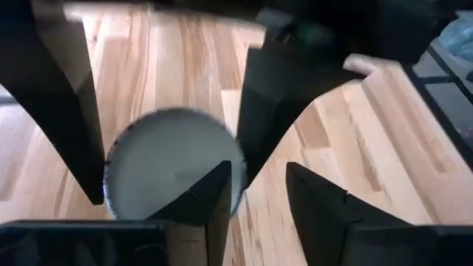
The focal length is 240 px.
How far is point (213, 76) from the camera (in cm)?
34.9
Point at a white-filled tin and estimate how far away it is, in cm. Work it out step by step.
Location: (166, 159)
Edge pixels: (105, 167), (243, 157)
Size in pixels = √((243 − 105)² + (167 − 157)²) = 138 px
Real size ≈ 5.6 cm
Depth = focal length × real size ÷ size in pixels = 240 × 5.6 ÷ 138 = 9.7 cm
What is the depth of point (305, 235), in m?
0.084
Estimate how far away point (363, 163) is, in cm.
30.2
